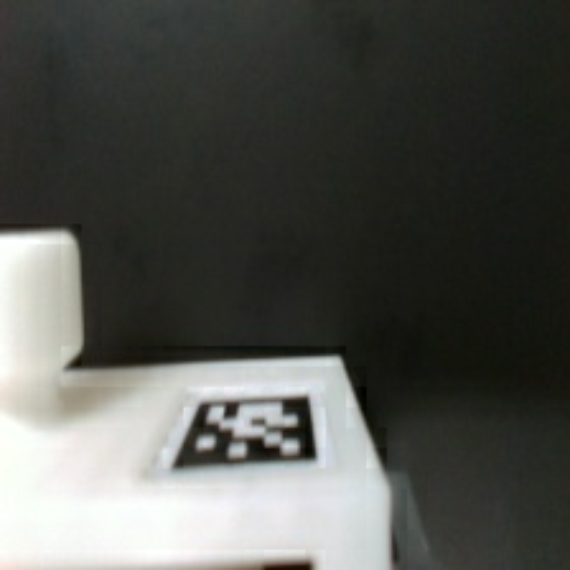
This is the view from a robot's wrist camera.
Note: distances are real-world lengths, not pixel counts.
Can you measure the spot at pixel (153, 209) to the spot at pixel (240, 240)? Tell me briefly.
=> I'd say 20 mm.
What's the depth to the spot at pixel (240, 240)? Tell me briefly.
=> It's about 91 mm away.
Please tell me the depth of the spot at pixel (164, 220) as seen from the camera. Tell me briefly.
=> The camera is 92 mm from the spot at pixel (164, 220).
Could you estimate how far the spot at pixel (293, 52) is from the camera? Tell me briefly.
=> About 87 mm.
